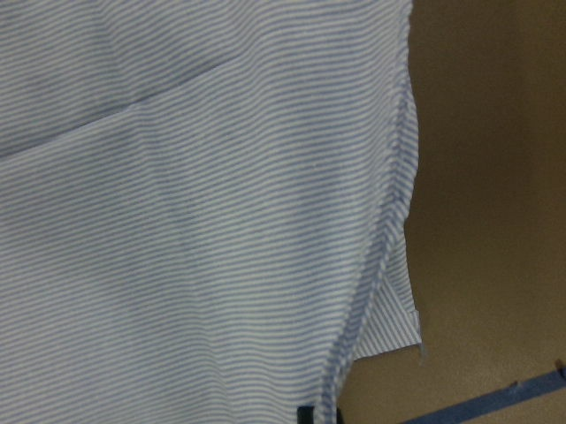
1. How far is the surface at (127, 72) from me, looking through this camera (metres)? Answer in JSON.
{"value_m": 0.181}
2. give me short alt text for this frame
Striped fabric on a brown surface
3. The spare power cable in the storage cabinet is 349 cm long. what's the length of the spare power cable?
The spare power cable is 349 cm long.
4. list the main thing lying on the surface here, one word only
Fabric
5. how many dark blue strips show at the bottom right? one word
One
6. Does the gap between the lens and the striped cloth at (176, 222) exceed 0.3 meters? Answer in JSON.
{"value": false}
